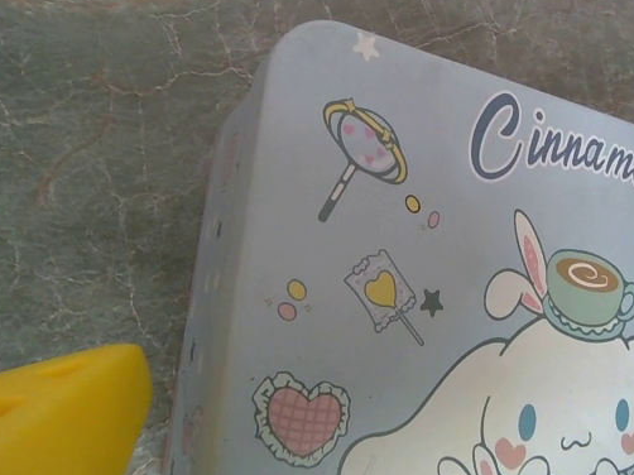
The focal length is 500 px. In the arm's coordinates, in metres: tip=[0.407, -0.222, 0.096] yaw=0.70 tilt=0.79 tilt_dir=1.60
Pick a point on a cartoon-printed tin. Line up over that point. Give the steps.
Cartoon-printed tin: at (450, 259)
Going straight down, the gripper lands at: (381, 364)
Offset right in the image ≈ 0.017 m
Offset up in the image ≈ 0.020 m
Image right, in the arm's axes = (cos(yaw), sin(yaw)) = (cos(0.70), sin(0.70)) = (0.765, 0.644)
Image up, in the arm's axes = (-sin(yaw), cos(yaw)) = (-0.644, 0.765)
Move = offset right · image right + offset up · image up = 0.017 · (0.765, 0.644) + 0.020 · (-0.644, 0.765) = (0.000, 0.026) m
Target = tip + move = (0.407, -0.222) + (0.000, 0.026) = (0.407, -0.196) m
Length of the move = √(0.000² + 0.026²) = 0.026 m
Lined up to begin with (within 0.02 m)? 0.026 ≥ 0.02, so no
